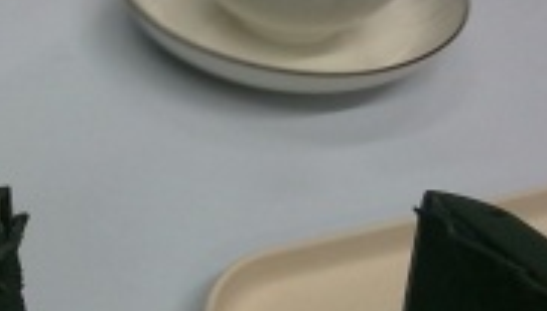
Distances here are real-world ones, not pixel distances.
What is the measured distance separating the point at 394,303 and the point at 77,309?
114mm

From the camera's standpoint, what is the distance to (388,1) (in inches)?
12.97

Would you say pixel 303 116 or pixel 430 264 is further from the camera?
pixel 303 116

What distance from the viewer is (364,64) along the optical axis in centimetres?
34.6

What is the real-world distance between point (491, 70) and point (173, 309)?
0.231 meters

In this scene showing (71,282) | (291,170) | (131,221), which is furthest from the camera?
(291,170)

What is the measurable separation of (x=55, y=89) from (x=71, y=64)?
0.022 m

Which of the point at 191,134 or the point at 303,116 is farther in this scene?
the point at 303,116

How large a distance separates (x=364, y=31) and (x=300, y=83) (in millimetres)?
83

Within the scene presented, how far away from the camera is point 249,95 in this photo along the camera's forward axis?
33.0 cm

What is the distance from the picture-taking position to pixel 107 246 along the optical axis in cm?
24.5

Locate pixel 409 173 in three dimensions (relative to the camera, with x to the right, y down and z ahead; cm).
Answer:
(5.8, 0.9, 30.5)

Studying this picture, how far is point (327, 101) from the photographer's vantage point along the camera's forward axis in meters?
0.335

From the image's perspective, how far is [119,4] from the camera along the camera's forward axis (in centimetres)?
37.4

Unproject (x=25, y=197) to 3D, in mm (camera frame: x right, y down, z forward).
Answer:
(-101, 17, 256)

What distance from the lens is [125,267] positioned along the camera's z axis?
0.239 metres

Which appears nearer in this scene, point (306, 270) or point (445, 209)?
point (445, 209)

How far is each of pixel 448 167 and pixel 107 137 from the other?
0.154 metres

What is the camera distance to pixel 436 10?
14.42 inches

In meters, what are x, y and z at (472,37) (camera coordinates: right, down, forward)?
(0.108, -0.065, 0.399)

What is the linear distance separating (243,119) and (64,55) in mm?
100

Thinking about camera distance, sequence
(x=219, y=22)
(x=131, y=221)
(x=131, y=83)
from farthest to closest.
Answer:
(x=219, y=22) > (x=131, y=83) > (x=131, y=221)

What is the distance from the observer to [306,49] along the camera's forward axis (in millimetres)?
347
